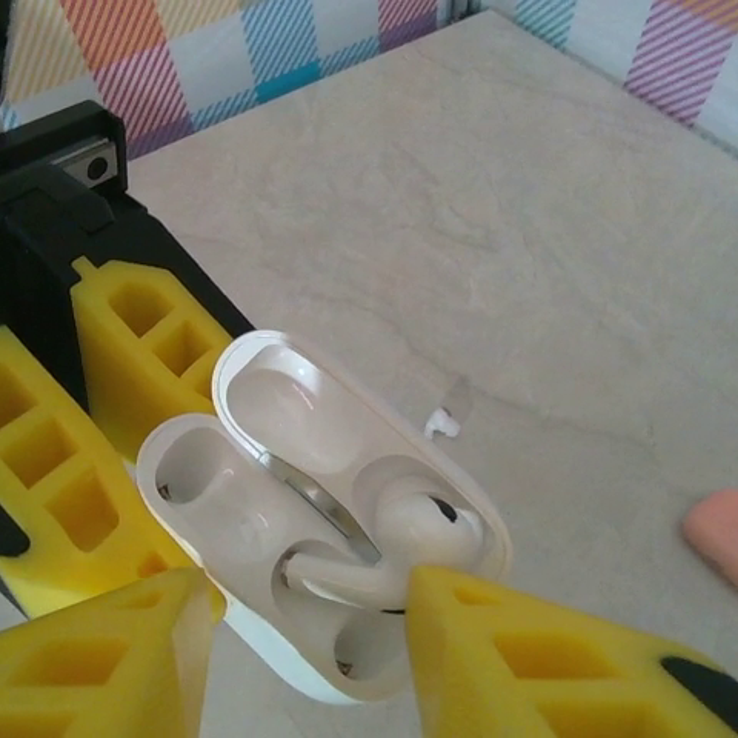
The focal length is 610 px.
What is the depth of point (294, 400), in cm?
10.6
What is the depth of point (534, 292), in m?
0.478
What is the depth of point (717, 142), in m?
0.553
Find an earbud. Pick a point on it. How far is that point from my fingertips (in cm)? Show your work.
Where the fingertips would meet: at (306, 598), depth ~ 9.3 cm
Earbud: at (418, 529), depth ~ 9.9 cm
Forward = object depth - fingertip depth = 9.9 - 9.3 = 0.6 cm
Right of the fingertips ~ 1.9 cm
Down from the fingertips ~ -0.9 cm
Straight-line distance = sqrt(forward**2 + right**2 + down**2) = sqrt(0.6**2 + 1.9**2 + (-0.9)**2) = 2.2 cm
